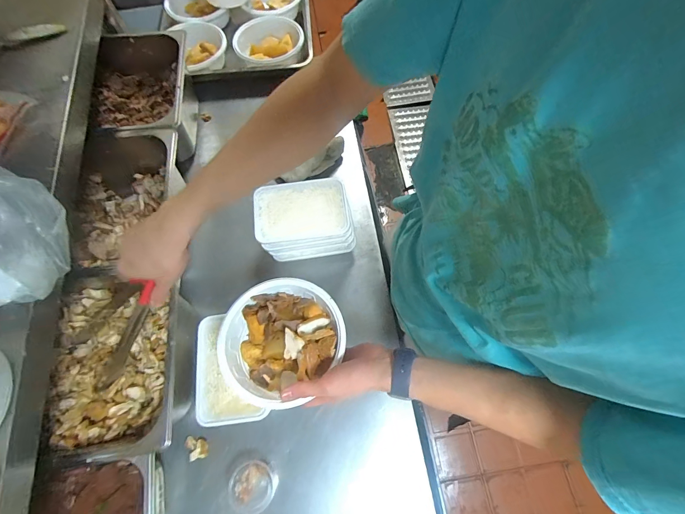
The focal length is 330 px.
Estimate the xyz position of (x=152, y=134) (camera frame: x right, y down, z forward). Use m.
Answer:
(-0.350, -0.227, 0.618)

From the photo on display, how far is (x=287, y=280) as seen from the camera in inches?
19.17

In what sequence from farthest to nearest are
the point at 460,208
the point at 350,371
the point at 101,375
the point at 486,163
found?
the point at 101,375 → the point at 350,371 → the point at 460,208 → the point at 486,163

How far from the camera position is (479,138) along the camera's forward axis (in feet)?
0.897

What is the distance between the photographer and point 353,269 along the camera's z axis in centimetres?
66.8

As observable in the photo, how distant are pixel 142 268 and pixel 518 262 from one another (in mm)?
402

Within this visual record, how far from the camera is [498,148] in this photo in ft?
0.813

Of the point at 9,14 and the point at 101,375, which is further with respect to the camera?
the point at 9,14

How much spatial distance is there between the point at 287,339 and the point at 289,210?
247mm

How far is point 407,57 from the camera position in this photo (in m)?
0.310

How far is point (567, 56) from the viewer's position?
18.9 cm

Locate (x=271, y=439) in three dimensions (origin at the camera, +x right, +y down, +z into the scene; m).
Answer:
(-0.120, 0.311, 0.570)

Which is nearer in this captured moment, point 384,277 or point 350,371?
point 350,371

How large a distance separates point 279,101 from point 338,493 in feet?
1.950

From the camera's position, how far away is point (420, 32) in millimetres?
287

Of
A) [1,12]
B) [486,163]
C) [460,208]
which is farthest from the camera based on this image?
[1,12]

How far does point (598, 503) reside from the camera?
4.067ft

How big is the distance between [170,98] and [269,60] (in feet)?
0.811

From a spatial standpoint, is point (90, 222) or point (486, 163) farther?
point (90, 222)

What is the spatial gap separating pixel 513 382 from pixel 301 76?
0.392 metres

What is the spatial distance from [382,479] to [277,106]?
1.960 feet

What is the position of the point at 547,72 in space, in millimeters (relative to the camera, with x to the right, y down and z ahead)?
(123, -110, 200)

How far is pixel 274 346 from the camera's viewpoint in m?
0.470
